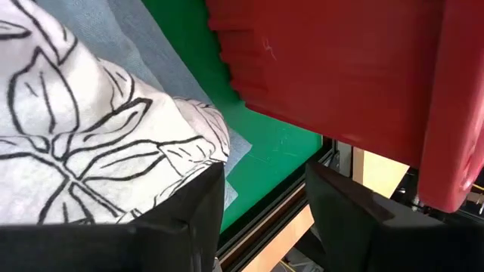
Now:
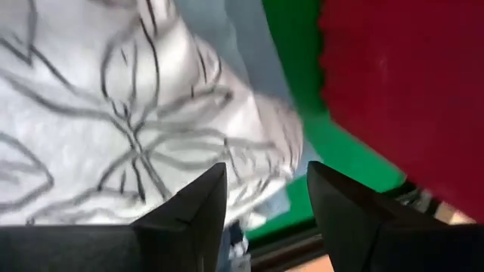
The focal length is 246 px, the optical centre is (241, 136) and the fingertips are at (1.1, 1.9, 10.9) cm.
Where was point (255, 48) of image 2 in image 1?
[158, 59]
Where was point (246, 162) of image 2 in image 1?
[183, 159]
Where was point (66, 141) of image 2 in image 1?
out of view
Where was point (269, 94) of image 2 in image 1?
[184, 99]
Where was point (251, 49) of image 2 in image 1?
[155, 59]
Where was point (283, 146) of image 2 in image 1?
[211, 137]
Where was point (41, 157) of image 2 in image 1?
out of view
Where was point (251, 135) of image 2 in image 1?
[179, 134]
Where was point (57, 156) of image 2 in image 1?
out of view
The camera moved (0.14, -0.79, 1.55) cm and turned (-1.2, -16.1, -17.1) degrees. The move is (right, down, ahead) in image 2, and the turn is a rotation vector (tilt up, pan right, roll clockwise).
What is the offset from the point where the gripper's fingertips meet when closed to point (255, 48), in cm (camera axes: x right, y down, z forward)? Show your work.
Same point in image 1: (158, 59)
Lens distortion: small
Without the rotation = (158, 59) rotated by (1.2, 16.1, 17.1) degrees = (255, 46)
Parallax in y = 46 - 48 = -2 px, too small to triangulate
Estimated depth ≈ 16.3 cm
Right of the camera = (x - centre x) * depth / focal length = (255 - 241) * 16.3 / 246 = 0.9 cm
Down from the camera = (y - centre y) * depth / focal length = (48 - 136) * 16.3 / 246 = -5.8 cm
From the fingertips = (right, down, depth) - fingertips = (0.9, -5.8, 16.3) - (1.1, 1.9, 10.9) = (-0.2, -7.7, 5.4) cm
Between the fingers? no
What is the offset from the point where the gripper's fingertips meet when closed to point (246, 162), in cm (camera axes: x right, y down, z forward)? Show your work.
Same point in image 1: (183, 159)
Lens distortion: small
Without the rotation = (183, 159) rotated by (1.2, 16.1, 17.1) degrees = (249, 146)
Parallax in y = 146 - 162 = -16 px
Pixels from centre = 146 - 136 = 10 px
Depth = (focal length * move down - pixels from centre * move ahead) / parallax = (246 * (-0.79) - 10 * 1.55) / (-16) = (-194.34 - 15.5) / (-16) = -209.84 / (-16) = 13.1 cm
Right of the camera = (x - centre x) * depth / focal length = (246 - 241) * 13.1 / 246 = 0.3 cm
Down from the camera = (y - centre y) * depth / focal length = (162 - 136) * 13.1 / 246 = 1.4 cm
From the fingertips = (right, down, depth) - fingertips = (0.3, 1.4, 13.1) - (1.1, 1.9, 10.9) = (-0.8, -0.5, 2.2) cm
Between the fingers? no
